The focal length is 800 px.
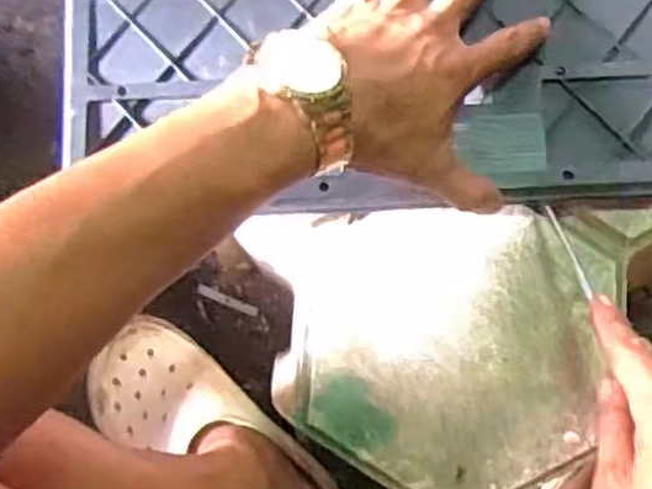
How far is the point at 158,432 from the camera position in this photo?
0.69 metres

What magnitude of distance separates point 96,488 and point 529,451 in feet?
0.85

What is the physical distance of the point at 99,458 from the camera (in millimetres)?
494

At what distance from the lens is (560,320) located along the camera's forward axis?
0.47 metres

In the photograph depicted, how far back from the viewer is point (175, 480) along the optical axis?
54.2 centimetres

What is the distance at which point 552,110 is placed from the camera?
0.46 m

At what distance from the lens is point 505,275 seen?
0.48 m

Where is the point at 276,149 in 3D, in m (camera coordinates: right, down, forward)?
(-0.021, -0.043, 0.363)

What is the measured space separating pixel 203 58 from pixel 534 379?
278mm

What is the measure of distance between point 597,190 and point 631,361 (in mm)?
128

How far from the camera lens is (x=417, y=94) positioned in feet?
1.30

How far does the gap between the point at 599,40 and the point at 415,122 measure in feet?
0.49

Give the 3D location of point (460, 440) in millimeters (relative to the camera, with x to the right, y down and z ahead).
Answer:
(82, 117, 470)

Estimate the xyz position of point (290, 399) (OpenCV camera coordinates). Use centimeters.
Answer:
(-2.1, 9.9, 51.2)

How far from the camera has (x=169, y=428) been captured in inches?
26.60

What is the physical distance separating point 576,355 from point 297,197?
0.19 m

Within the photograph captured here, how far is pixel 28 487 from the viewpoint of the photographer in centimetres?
45.2
